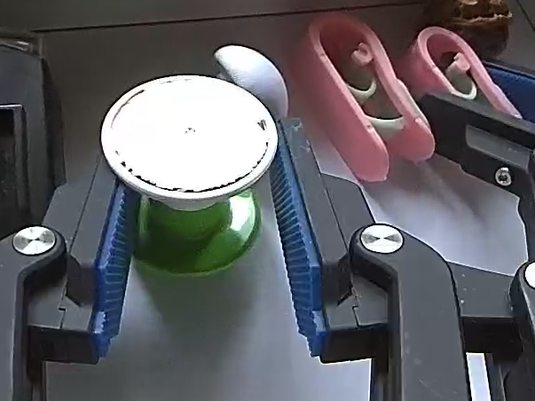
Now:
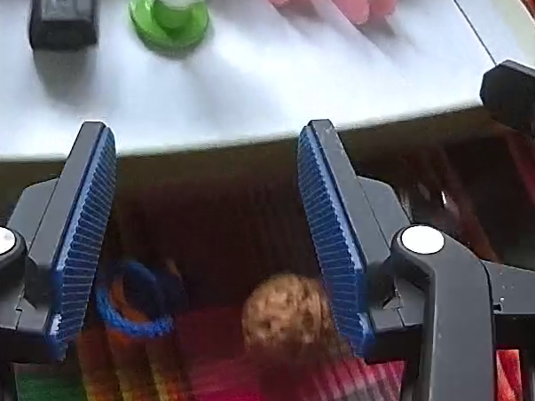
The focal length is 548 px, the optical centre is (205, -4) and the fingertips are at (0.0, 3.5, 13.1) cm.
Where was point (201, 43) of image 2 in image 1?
[238, 257]
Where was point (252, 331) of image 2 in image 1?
out of view
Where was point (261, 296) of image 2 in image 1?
out of view
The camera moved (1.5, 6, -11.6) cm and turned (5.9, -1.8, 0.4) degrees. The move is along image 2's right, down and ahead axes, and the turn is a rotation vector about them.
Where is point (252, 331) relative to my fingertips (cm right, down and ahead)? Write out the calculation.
In image 1: out of view, so can't triangulate
Depth ≈ 13.2 cm
Right of the camera ≈ 1.3 cm
Down from the camera ≈ 9.3 cm
From the fingertips = (right, down, depth) − fingertips = (1.3, 9.3, 13.2) − (0.0, 3.5, 13.1) = (1.3, 5.8, 0.1) cm
Between the fingers? no
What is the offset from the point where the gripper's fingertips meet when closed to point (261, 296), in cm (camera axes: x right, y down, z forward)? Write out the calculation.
In image 1: out of view, so can't triangulate
Depth ≈ 14.1 cm
Right of the camera ≈ 1.6 cm
Down from the camera ≈ 8.7 cm
From the fingertips = (right, down, depth) − fingertips = (1.6, 8.7, 14.1) − (0.0, 3.5, 13.1) = (1.6, 5.2, 1.0) cm
Between the fingers? no
